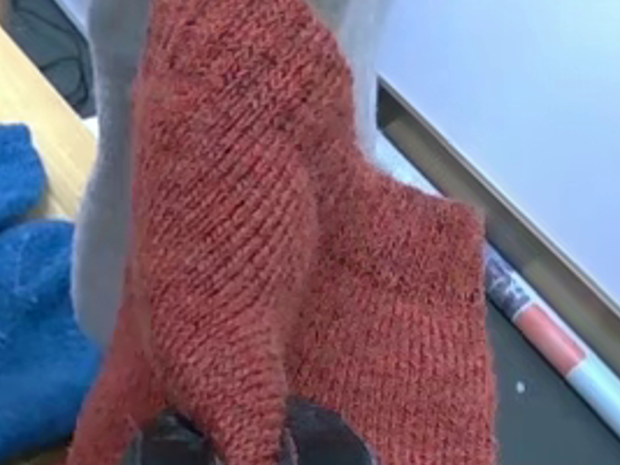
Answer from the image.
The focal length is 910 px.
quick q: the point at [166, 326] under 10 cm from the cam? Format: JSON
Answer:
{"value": true}
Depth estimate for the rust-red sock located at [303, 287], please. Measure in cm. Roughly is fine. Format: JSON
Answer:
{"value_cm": 10}
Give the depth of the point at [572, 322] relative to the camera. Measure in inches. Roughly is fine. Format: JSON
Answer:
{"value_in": 50}
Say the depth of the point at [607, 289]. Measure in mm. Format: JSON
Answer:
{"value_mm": 1247}
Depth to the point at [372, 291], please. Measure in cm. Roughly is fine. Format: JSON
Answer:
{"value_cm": 11}
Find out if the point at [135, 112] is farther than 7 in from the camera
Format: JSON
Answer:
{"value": false}
